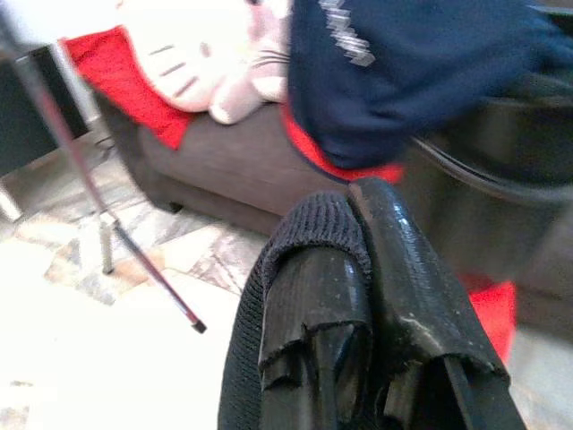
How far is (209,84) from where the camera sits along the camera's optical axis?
895 mm

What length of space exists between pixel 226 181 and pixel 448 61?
759mm

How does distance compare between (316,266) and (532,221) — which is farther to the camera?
(532,221)

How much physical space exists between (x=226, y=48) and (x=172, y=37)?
13.0cm

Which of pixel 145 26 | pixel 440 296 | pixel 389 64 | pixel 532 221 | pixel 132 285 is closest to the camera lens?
pixel 440 296

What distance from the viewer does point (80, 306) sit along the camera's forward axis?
1.065 m

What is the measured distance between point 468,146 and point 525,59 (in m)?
0.076

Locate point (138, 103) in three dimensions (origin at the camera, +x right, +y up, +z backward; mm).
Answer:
(-381, 280, -932)

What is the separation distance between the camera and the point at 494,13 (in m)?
0.265

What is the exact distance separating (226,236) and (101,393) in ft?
1.874

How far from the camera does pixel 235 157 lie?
2.990 feet

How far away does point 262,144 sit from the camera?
2.882 ft

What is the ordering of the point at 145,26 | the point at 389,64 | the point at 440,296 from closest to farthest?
the point at 440,296, the point at 389,64, the point at 145,26

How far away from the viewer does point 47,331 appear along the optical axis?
1.009 meters

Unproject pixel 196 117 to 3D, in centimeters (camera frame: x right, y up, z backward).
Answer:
(-23.9, 25.2, -97.0)

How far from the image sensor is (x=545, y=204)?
13.55 inches

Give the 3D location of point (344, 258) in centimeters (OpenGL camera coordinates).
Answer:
(1.0, -0.8, -6.2)

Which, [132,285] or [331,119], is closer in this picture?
[331,119]

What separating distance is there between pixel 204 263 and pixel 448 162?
0.947 metres

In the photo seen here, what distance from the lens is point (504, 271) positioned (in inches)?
17.27

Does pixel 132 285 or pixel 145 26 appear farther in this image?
pixel 132 285

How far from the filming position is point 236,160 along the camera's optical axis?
0.911 meters

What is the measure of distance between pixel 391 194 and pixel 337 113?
9.93 inches
